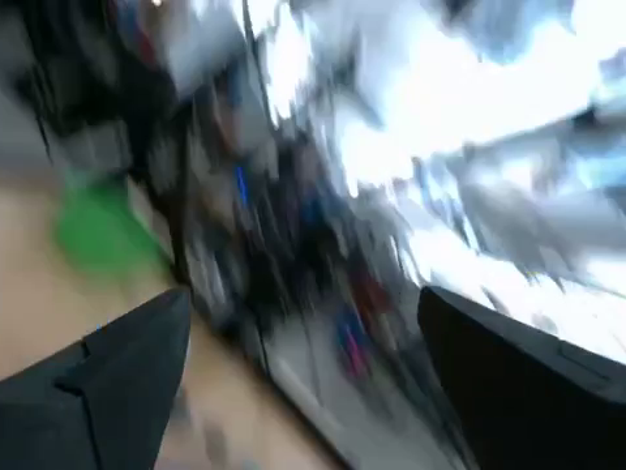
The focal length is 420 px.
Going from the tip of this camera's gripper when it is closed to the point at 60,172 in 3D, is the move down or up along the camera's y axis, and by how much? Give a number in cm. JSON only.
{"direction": "up", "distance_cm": 12.5}

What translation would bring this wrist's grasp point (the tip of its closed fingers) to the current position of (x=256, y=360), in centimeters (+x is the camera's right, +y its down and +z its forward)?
(-11.1, 22.6, 70.5)

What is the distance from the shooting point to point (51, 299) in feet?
1.38

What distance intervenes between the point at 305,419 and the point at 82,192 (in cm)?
60.6

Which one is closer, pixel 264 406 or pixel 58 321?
pixel 58 321

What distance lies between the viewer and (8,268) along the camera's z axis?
1.293 ft

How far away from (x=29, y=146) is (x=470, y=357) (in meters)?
0.77

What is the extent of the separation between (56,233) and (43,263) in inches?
2.94

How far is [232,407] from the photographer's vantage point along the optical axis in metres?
0.62

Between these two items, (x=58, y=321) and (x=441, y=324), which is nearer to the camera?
(x=441, y=324)

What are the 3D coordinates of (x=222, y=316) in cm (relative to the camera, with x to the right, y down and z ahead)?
(-17.5, 15.6, 79.9)

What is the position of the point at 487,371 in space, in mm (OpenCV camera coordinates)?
(33, 26, 84)

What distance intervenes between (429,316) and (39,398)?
84mm

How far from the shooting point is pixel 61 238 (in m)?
0.52

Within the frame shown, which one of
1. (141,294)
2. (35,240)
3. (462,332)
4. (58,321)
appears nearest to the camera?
(462,332)

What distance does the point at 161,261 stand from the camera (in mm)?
785

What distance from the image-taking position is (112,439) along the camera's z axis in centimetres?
6.3

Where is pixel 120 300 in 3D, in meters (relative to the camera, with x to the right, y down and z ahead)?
(-0.262, 0.090, 0.554)

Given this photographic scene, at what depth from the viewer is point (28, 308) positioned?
14.86 inches

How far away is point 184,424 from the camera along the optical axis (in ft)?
1.55

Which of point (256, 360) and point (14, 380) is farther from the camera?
point (256, 360)

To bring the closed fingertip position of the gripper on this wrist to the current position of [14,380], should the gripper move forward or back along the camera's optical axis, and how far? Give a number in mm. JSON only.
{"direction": "back", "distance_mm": 53}

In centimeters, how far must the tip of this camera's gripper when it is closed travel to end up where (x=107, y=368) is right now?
5.7

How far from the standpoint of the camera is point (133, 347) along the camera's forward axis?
2.72 inches

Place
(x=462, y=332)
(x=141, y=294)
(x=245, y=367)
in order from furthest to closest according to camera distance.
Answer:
(x=245, y=367), (x=141, y=294), (x=462, y=332)

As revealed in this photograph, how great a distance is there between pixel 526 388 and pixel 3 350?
15.03 inches

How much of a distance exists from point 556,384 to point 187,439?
47.4 centimetres
